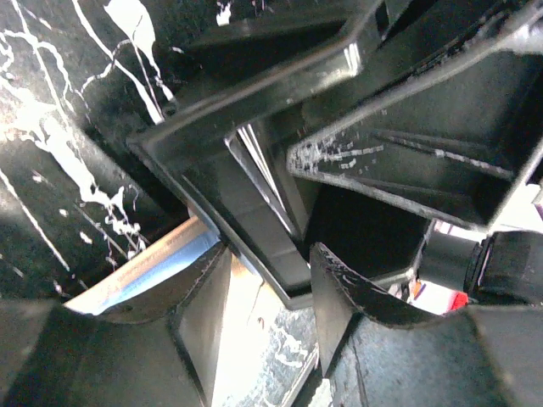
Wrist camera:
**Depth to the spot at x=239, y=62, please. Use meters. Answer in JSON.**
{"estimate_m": 0.12}

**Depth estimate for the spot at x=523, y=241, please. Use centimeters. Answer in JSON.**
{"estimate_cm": 32}

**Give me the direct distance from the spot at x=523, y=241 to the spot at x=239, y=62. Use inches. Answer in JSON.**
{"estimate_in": 13}

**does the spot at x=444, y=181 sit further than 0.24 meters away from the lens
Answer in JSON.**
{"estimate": false}

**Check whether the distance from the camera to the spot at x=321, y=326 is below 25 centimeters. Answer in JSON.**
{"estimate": true}

